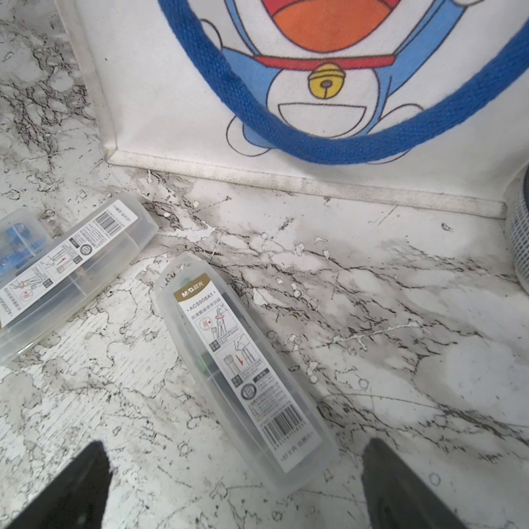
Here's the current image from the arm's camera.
* **width (the white label at (276, 414)) (centimeters):** 2.4
